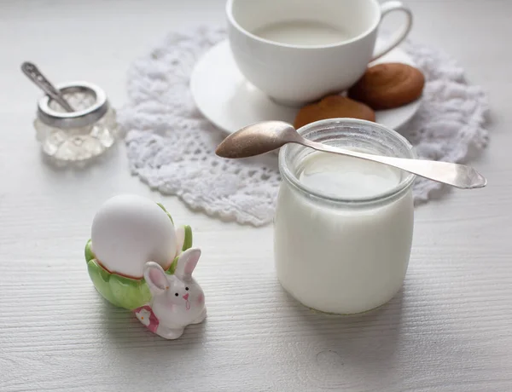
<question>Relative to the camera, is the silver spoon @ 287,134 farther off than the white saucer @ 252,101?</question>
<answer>no</answer>
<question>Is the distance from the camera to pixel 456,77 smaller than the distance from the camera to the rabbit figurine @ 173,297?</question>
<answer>no</answer>
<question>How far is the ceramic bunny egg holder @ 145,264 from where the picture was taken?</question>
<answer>52.9 cm, roughly.</answer>
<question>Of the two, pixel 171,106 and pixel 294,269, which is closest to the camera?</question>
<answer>Pixel 294,269, I think.</answer>
